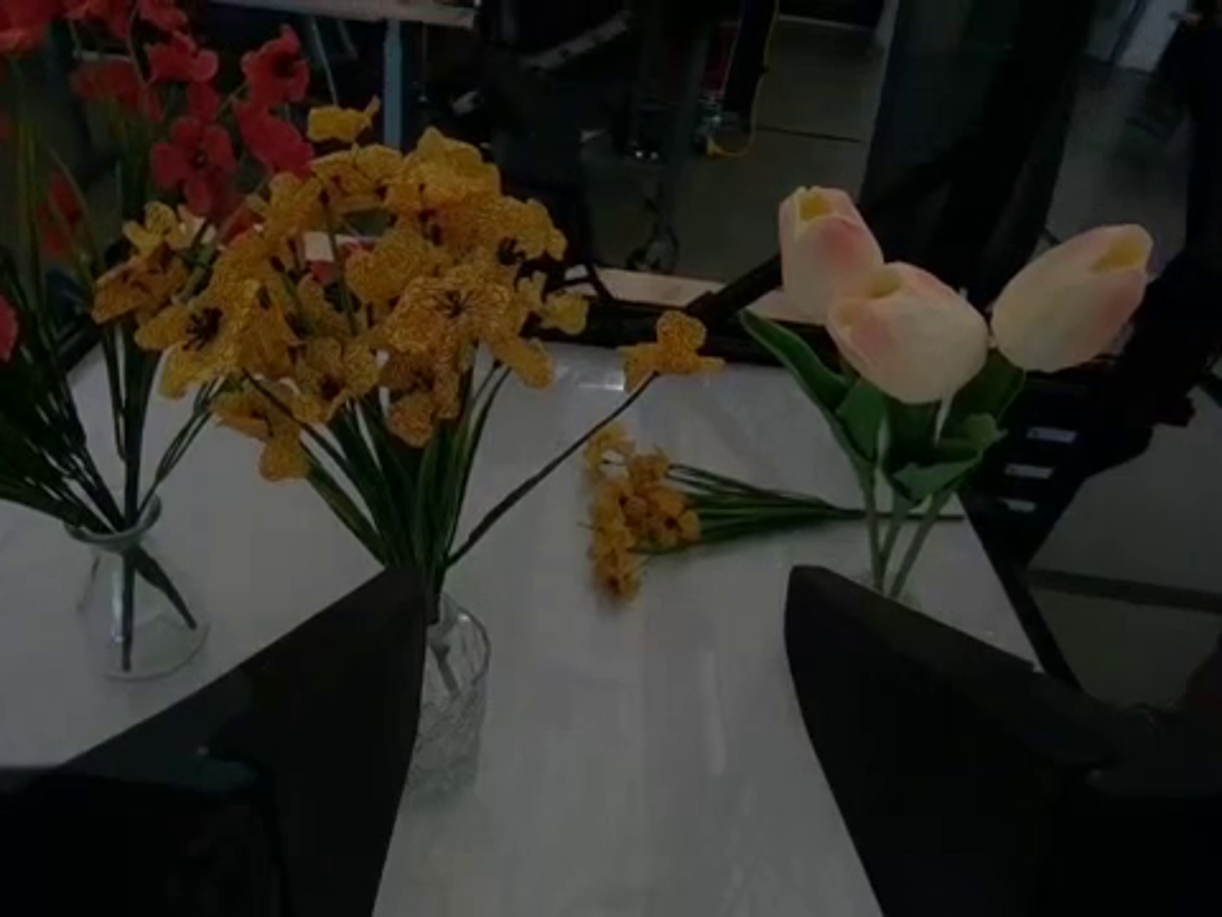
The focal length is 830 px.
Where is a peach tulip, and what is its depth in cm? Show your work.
Pixel: (1070, 301)
Endpoints: (1039, 257), (1116, 335)
Span in pixels = √((1116 - 1039)² + (335 - 257)²) = 110 px
Real span ≈ 3.0 cm
Depth = focal length × real span / span in pixels = 830 × 3.0 / 110 = 22.6 cm
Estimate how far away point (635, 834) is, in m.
0.409
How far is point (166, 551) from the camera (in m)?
0.525
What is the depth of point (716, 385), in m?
0.762
